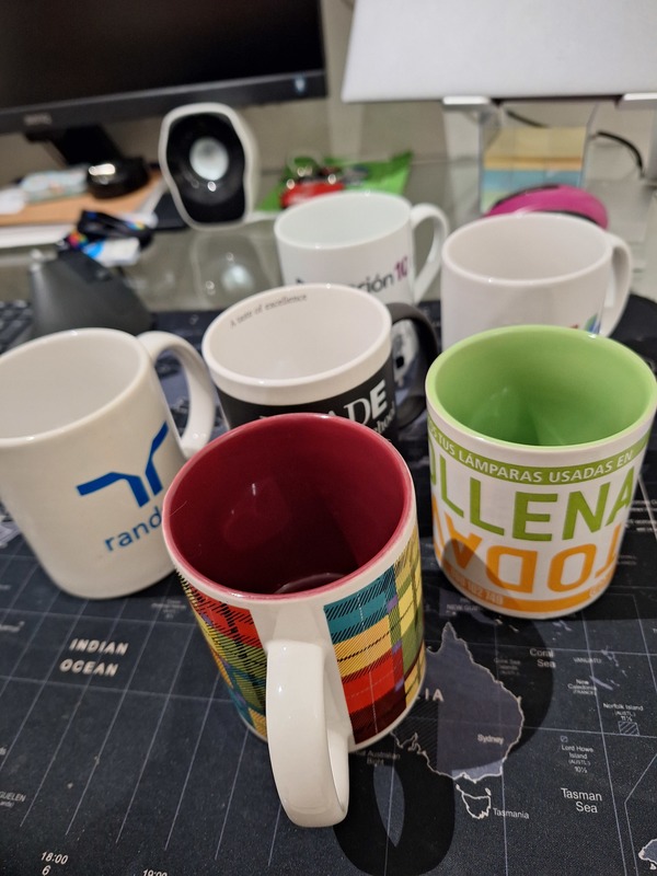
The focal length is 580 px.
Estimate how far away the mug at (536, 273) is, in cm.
34.2
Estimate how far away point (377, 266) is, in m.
0.359
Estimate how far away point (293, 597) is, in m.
0.168
